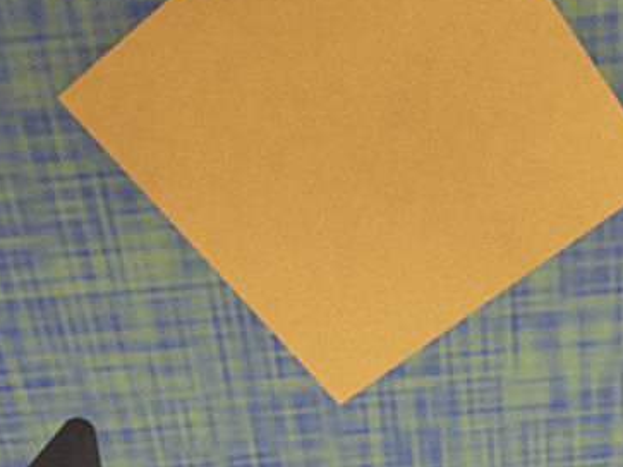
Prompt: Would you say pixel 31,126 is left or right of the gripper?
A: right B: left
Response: B

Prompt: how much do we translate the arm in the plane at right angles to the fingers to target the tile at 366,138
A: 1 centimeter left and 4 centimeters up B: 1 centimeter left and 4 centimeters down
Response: A

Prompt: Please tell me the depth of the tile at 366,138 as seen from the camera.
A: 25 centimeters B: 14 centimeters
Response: B

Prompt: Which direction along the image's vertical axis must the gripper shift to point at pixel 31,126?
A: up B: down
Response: A

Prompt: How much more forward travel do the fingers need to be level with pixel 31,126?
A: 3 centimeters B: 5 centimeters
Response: B

